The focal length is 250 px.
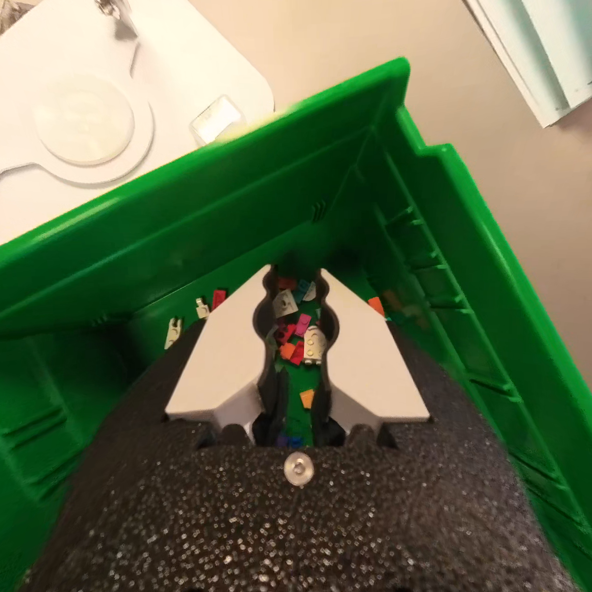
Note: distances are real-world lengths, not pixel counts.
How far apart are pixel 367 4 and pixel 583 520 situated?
347 millimetres

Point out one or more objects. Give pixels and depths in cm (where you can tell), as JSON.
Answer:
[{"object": "clear round dish", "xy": [84, 125]}, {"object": "green plastic bin", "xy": [224, 198], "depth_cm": 10.7}, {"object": "small clear box", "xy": [218, 120]}, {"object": "light grey rounded plate", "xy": [315, 344], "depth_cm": 17.5}]

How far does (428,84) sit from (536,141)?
0.324 feet

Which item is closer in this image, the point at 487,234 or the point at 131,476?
the point at 131,476

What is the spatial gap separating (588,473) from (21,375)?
249mm

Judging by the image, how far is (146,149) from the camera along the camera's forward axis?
175mm

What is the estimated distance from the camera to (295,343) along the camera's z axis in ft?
0.598

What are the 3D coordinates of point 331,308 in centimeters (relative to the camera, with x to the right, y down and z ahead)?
(1.4, 0.5, 10.1)

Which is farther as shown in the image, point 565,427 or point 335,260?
point 335,260

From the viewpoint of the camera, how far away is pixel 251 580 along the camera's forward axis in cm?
3.7

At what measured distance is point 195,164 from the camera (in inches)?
3.25

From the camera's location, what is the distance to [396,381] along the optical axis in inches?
2.83

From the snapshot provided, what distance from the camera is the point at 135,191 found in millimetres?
81

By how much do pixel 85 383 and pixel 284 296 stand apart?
12.6 cm

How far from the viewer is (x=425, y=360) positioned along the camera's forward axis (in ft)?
0.257

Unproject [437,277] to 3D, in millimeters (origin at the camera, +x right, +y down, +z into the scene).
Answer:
(69, -9, 121)

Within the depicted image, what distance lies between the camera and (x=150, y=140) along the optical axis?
0.576 ft

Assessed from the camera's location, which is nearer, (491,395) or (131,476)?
(131,476)
